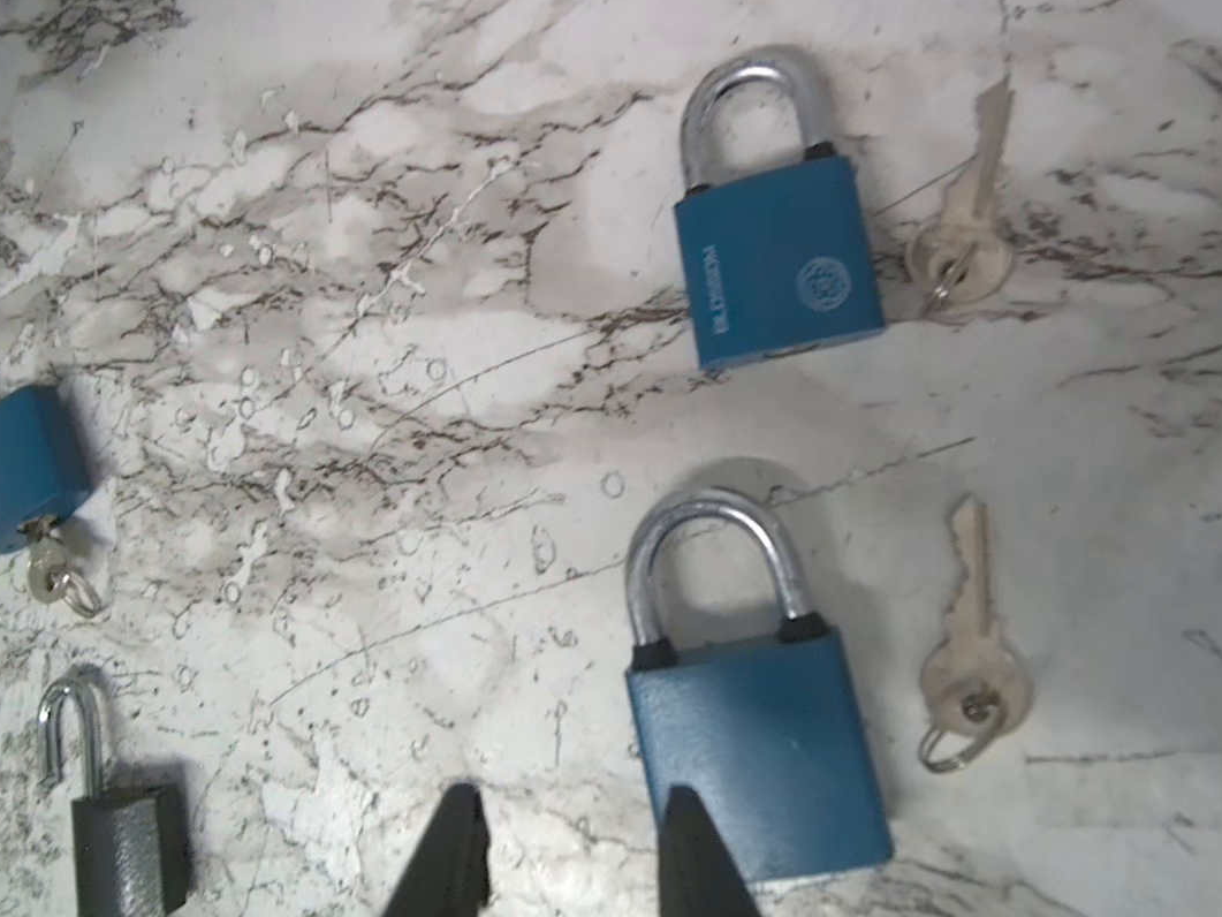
- width of the blue metal padlock at x=743, y=714 in scene: 4 cm
- depth at the shackle at x=774, y=66: 16 cm
- the key at x=973, y=681/the black padlock at x=129, y=858 closer to camera: the key
